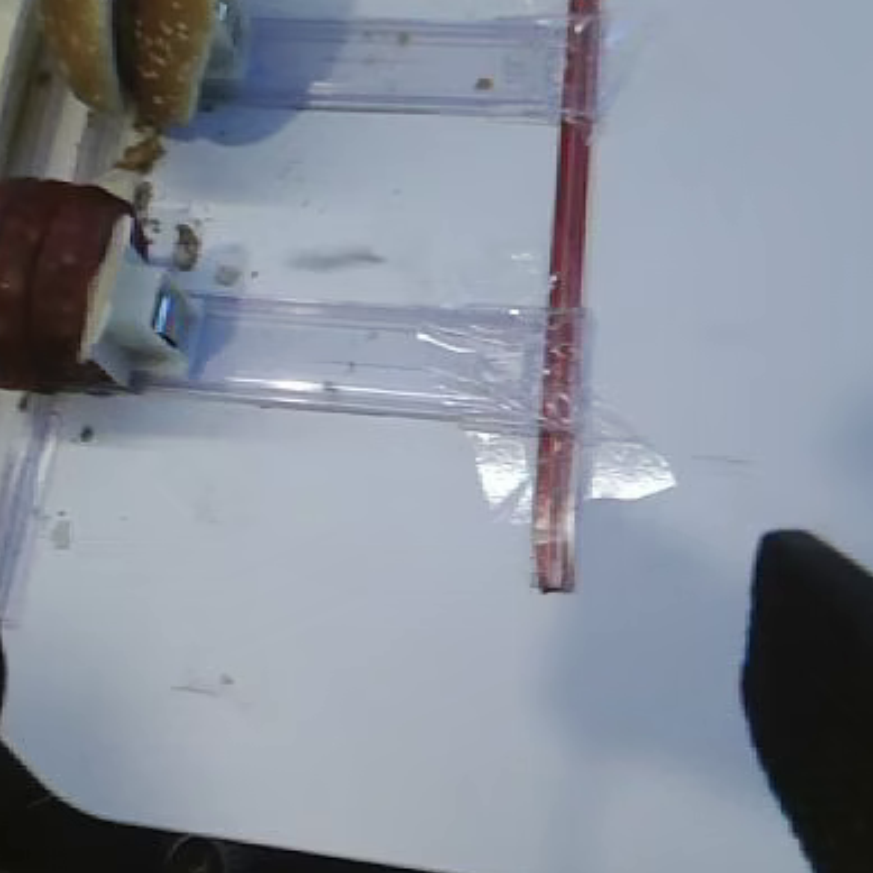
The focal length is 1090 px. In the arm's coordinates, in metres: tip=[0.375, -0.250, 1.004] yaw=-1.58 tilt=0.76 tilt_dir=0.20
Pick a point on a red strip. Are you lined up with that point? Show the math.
Red strip: at (555, 490)
Where the gripper would land if lowered straight down: (504, 681)
Offset right in the image: about 0.017 m
Offset up in the image: about 0.053 m
Image right, in the arm's axes = (cos(yaw), sin(yaw)) = (cos(-1.58), sin(-1.58)) = (-0.009, -1.000)
Image up, in the arm's axes = (-sin(yaw), cos(yaw)) = (1.000, -0.009)
Move = offset right * image right + offset up * image up = 0.017 * (-0.009, -1.000) + 0.053 * (1.000, -0.009) = (0.053, -0.017) m
New position = tip + move = (0.375, -0.250) + (0.053, -0.017) = (0.428, -0.267) m
Length of the move = sqrt(0.053^2 + (-0.017)^2) = 0.056 m
Lined up (within 0.02 m)? 0.056 >= 0.02, so no
